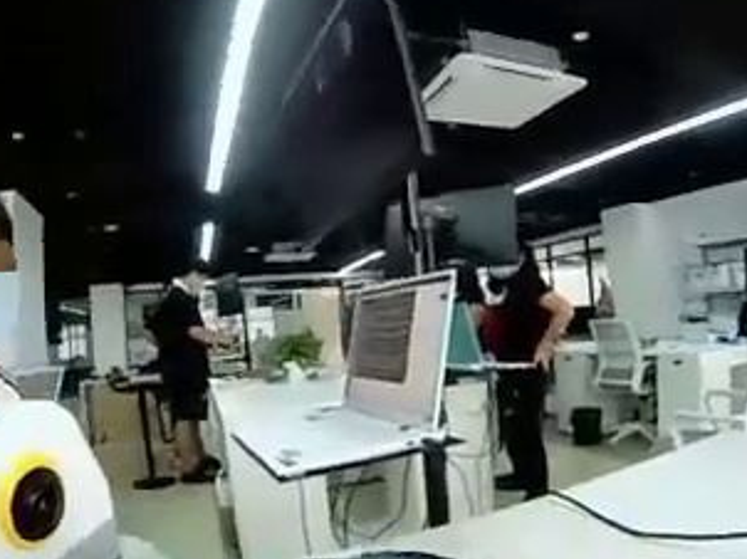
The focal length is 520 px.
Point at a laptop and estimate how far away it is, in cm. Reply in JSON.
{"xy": [392, 396], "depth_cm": 88.8}
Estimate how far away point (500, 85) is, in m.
2.938
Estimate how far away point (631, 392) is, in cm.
352.0
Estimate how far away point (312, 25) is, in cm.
272.3
